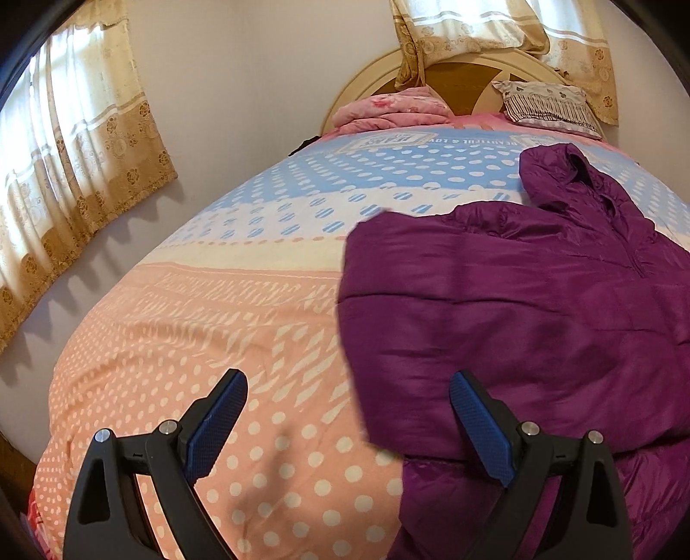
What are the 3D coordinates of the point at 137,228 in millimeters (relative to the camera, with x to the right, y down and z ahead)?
(-1129, -367, 1065)

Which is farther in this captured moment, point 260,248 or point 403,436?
point 260,248

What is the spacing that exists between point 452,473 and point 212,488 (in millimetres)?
143

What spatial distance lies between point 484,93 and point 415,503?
174.5 centimetres

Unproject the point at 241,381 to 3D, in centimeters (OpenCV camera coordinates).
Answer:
(-4.7, 3.7, 10.6)

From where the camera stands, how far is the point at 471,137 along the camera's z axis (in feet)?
2.198

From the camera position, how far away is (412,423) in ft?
0.365

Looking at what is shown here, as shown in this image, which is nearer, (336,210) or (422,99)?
(336,210)

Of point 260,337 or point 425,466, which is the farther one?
point 260,337

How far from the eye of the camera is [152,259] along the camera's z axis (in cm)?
46.8

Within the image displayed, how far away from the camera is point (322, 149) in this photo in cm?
89.2

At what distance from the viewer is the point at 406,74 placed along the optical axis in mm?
1093

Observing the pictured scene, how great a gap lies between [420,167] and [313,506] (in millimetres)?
544

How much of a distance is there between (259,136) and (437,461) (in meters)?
2.217

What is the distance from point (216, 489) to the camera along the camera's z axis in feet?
0.397

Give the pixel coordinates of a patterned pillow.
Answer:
(547, 107)

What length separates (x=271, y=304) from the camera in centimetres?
24.8

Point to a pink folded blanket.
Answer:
(388, 109)

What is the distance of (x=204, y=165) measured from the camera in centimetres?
136.8
